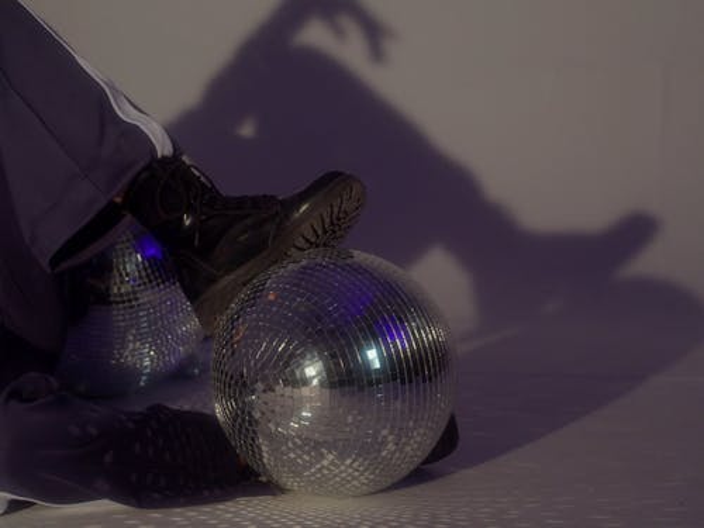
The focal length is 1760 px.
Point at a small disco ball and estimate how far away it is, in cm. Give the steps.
Location: (334, 373)
Edges: (306, 252), (362, 492)
Apparent size = √((362 − 306)² + (492 − 252)²) = 246 px
Real size ≈ 25.6 cm
Distance = focal length × real size ÷ apparent size = 1760 × 25.6 ÷ 246 = 183.2 cm
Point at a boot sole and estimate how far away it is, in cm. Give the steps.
Location: (290, 242)
Edges: (197, 316), (362, 185)
Apparent size = √((362 − 197)² + (316 − 185)²) = 211 px
Real size ≈ 26.9 cm
Distance = focal length × real size ÷ apparent size = 1760 × 26.9 ÷ 211 = 224.4 cm
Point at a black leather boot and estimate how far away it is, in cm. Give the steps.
Location: (235, 228)
Edges: (128, 211), (354, 223)
Apparent size = √((354 − 128)² + (223 − 211)²) = 226 px
Real size ≈ 29.3 cm
Distance = focal length × real size ÷ apparent size = 1760 × 29.3 ÷ 226 = 228.2 cm
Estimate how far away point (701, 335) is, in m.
2.85
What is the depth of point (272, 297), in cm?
185.5
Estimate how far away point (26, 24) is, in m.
2.14
